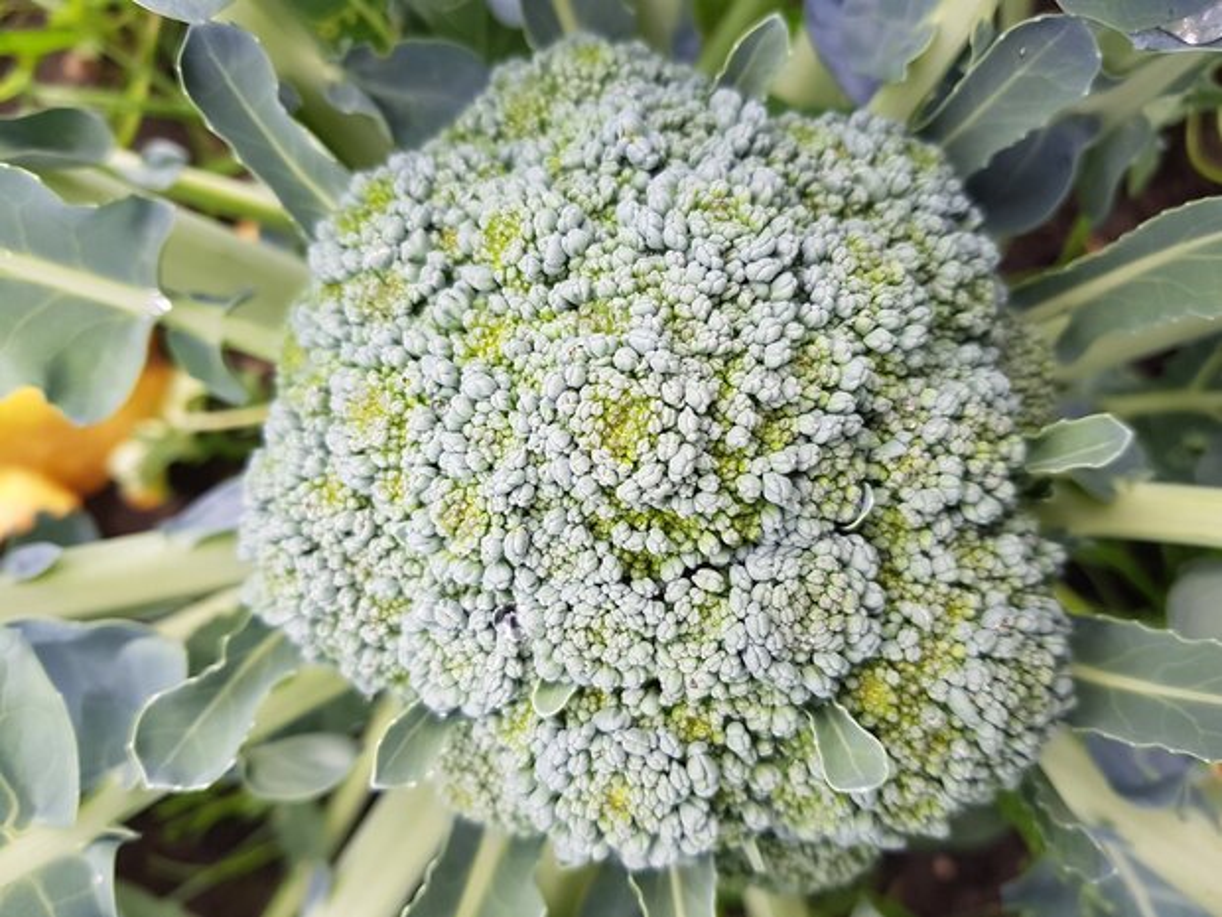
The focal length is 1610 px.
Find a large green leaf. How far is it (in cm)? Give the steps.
Location: (259, 121)
Endpoints: (192, 26), (328, 213)
Apparent size = sqrt((328 - 192)^2 + (213 - 26)^2) = 231 px
Real size: about 4.9 cm
Depth = focal length * real size / apparent size = 1610 * 4.9 / 231 = 34.2 cm
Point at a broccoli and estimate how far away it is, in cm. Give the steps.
Location: (669, 470)
Endpoints: (397, 156), (958, 807)
Apparent size = sqrt((958 - 397)^2 + (807 - 156)^2) = 859 px
Real size: about 17.2 cm
Depth = focal length * real size / apparent size = 1610 * 17.2 / 859 = 32.2 cm
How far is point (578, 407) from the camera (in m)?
0.305
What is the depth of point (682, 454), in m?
0.302
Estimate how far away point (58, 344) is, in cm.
34.7
